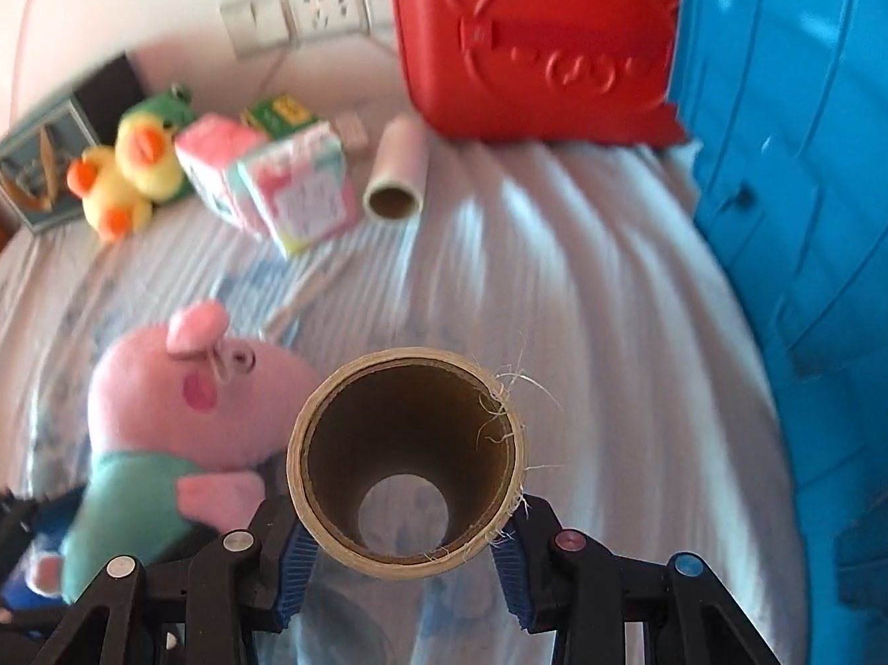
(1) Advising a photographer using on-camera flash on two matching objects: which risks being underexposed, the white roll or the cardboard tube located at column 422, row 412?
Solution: The white roll.
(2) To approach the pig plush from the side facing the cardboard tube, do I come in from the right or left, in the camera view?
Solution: Right.
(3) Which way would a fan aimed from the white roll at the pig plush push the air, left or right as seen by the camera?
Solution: Left.
